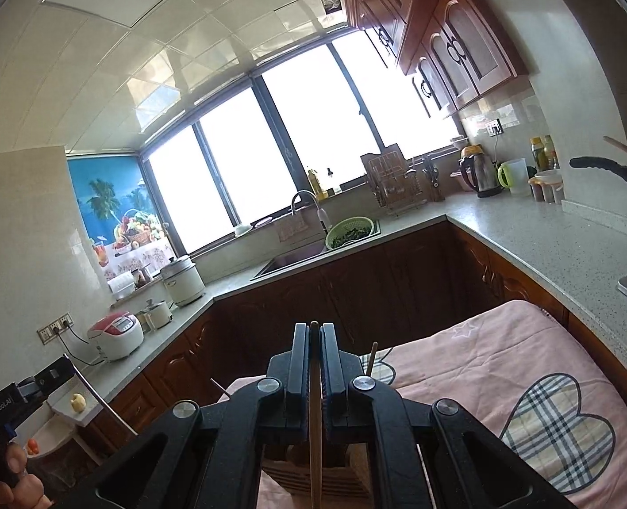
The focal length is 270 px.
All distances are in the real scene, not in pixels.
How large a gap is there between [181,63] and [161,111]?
2.049 ft

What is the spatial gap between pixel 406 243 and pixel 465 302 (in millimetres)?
499

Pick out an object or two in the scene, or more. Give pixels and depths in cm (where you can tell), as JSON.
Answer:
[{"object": "sink", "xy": [288, 262]}, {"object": "wooden holder", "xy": [288, 475], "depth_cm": 25.9}]

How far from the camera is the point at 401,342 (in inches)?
58.49

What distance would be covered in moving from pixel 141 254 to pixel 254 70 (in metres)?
1.749

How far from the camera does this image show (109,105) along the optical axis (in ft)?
3.937

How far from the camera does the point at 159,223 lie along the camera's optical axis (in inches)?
86.61

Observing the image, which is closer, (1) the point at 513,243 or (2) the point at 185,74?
(1) the point at 513,243

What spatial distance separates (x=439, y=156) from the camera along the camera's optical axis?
1.603m

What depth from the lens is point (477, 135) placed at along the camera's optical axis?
158.0 centimetres

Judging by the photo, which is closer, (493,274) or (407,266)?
(493,274)

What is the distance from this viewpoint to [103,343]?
1002mm

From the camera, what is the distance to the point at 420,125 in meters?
1.791

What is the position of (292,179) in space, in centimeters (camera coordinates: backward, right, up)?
(-206.6, -16.4, 58.7)

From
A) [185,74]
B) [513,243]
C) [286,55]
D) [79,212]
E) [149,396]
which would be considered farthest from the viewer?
[286,55]

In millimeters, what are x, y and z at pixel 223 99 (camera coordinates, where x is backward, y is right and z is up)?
(-1906, -743, 1288)

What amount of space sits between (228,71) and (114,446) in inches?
95.46

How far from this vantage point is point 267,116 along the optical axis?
6.351ft
